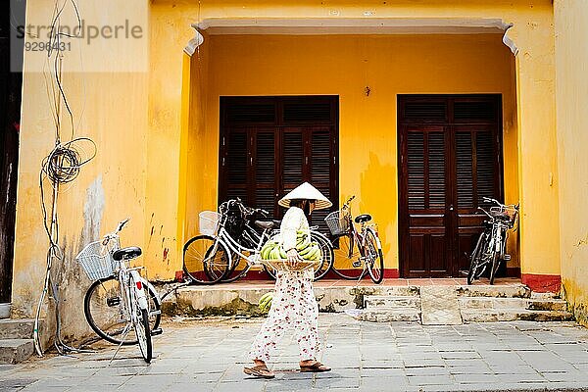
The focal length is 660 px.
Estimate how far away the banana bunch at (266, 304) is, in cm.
552.3
